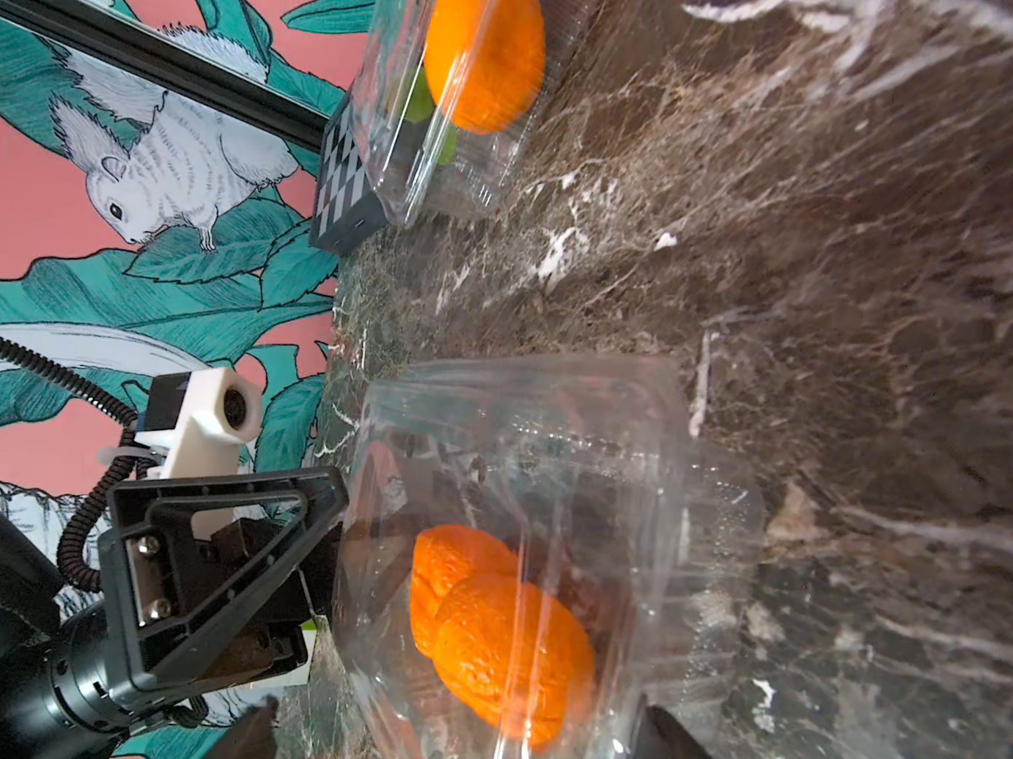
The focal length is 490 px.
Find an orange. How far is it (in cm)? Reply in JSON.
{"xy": [501, 67], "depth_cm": 23.3}
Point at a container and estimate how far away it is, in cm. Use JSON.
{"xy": [443, 122], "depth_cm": 23.3}
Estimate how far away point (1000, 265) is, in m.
0.107
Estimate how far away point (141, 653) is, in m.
0.147
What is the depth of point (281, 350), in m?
0.606
